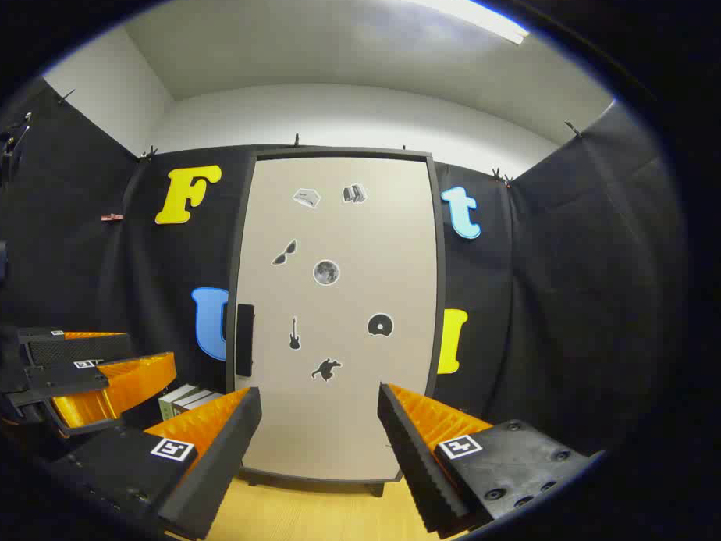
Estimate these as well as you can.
Estimate how far from the lens the surface at (x=120, y=191) is. A rough figure will do.
Estimated at 28 in.
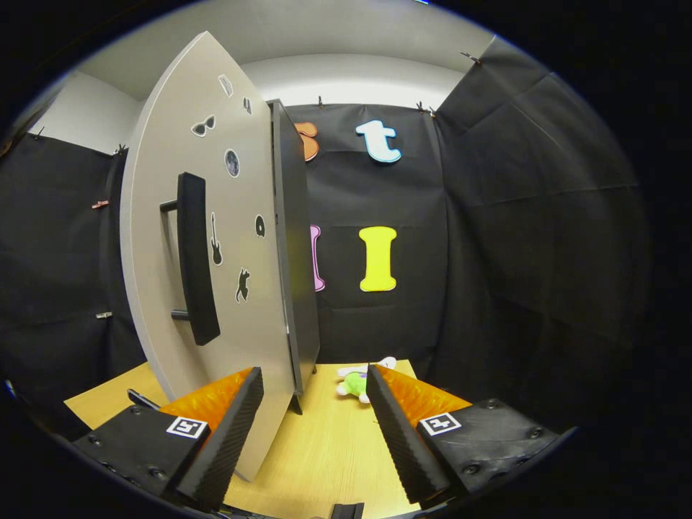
Estimate how far from the lens the surface at (x=330, y=286) is. A rough figure will do.
Estimated at 38 in.
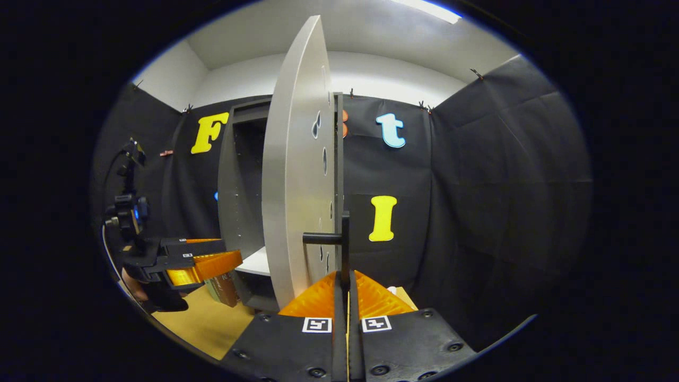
Estimate how far from the lens the surface at (x=352, y=197) is. A rough figure will do.
Estimated at 31 in.
